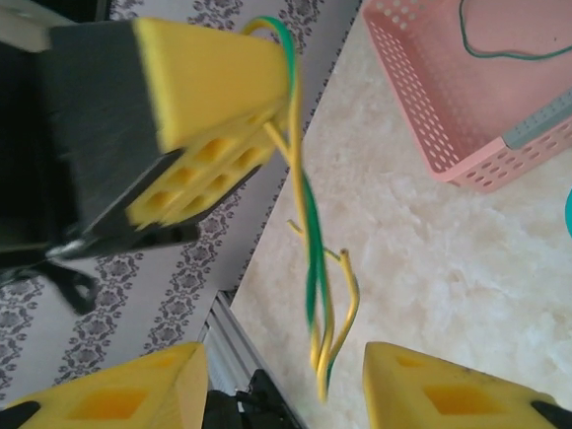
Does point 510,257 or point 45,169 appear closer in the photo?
point 45,169

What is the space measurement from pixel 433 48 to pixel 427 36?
0.02 meters

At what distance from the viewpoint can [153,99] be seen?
0.09m

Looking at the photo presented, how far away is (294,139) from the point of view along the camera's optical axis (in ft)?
0.35

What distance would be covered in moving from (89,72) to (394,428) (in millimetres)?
108

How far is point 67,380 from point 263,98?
2.561 feet

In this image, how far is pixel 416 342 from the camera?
0.40 metres

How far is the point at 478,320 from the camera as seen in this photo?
14.17 inches

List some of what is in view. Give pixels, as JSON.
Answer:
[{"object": "green cable", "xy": [520, 55]}]

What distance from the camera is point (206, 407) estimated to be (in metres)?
0.45

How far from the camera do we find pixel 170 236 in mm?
161

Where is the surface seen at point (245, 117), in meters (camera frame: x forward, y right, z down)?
(0.099, -0.010, -0.025)

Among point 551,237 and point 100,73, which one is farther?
point 551,237

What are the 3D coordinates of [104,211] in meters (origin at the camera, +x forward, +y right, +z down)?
(0.100, -0.047, -0.001)

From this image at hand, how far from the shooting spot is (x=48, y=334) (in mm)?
646

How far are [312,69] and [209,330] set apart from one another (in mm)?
537

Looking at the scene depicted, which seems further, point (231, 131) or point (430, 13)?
point (430, 13)

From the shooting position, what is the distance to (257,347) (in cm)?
62.5
